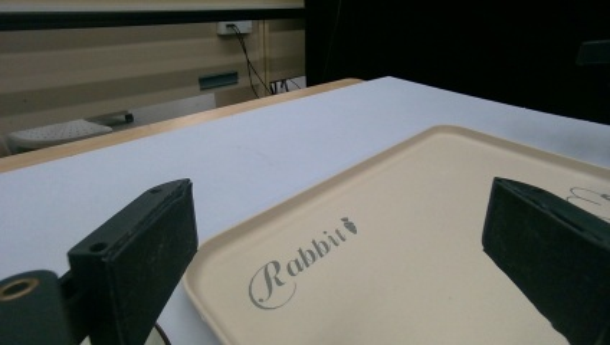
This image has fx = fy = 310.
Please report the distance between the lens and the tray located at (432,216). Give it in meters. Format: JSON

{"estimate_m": 0.260}

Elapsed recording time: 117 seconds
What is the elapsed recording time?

117 seconds

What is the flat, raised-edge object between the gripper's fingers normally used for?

It is normally used for carrying or serving items such as food and drinks.

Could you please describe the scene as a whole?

A beige tray with decorative lettering rests on a white tabletop in an indoor room, with two dark gripper fingers in the foreground. Behind the table, there is a beige wall with cables hanging from a white fixture. A large black area fills the upper right of the background.

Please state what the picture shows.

The picture shows a beige tray with printed lettering on a white tabletop, seen between the dark fingers of a gripper.

